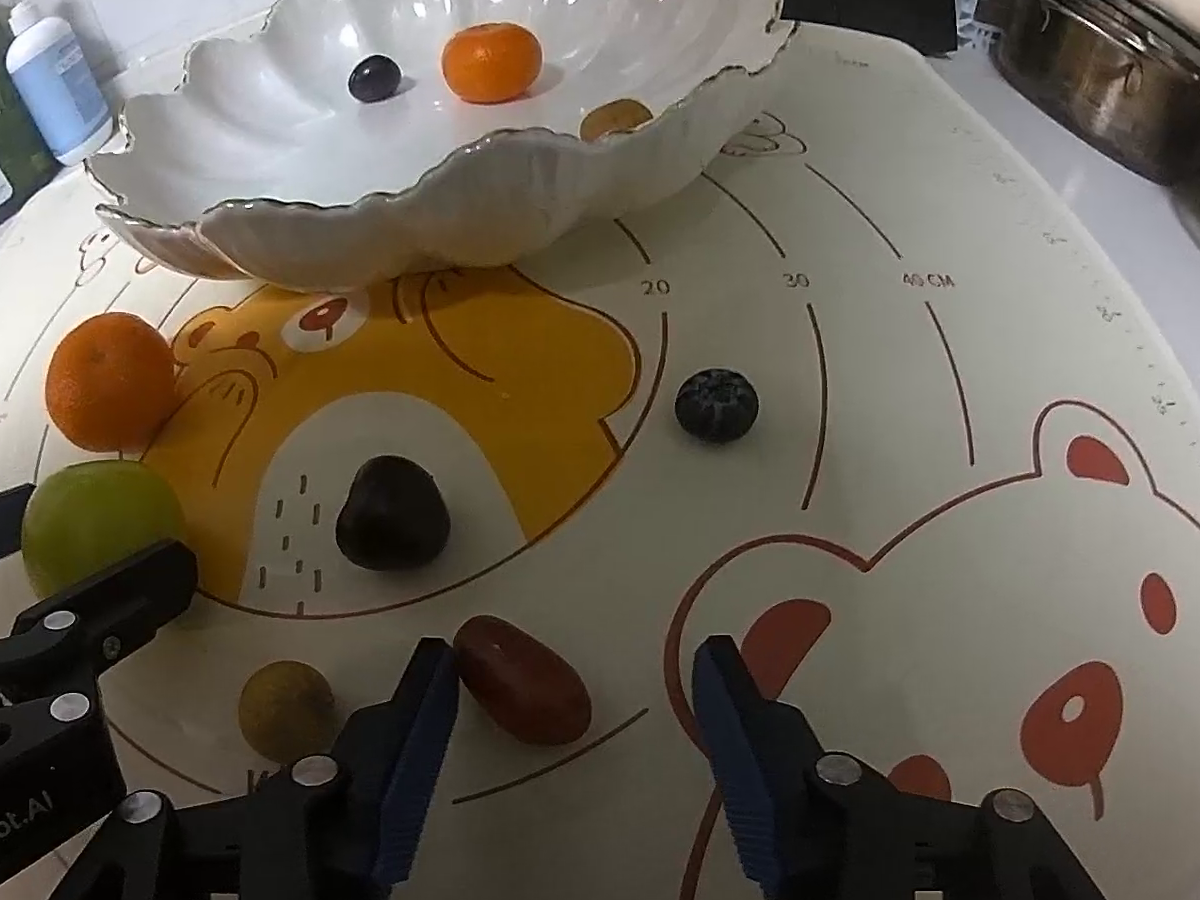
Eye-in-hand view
Question: Is the blue-black berry at 717,404 too wide for gripper fingers that max out at 0.05 metres? True or false?
Answer: false

Question: Which way, up or down in the image, would the white scalloped bowl at 256,169 have to slide to end up at the green round fruit at 95,512?
Answer: down

Question: Horizontal direction for moving the blue-black berry at 717,404 to the green round fruit at 95,512? (left/right)
Answer: left

Question: In relation to the blue-black berry at 717,404, is the white scalloped bowl at 256,169 right or left in the image?
Answer: left

